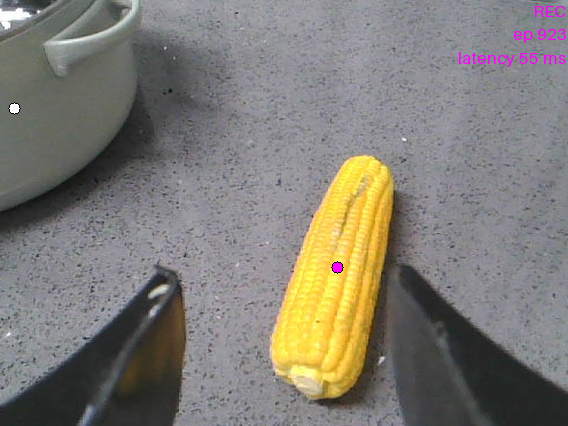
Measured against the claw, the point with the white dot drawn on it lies left.
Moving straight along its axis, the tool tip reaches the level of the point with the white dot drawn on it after 8.9 in.
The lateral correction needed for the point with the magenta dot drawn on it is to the right.
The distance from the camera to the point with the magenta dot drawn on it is 11.7 in.
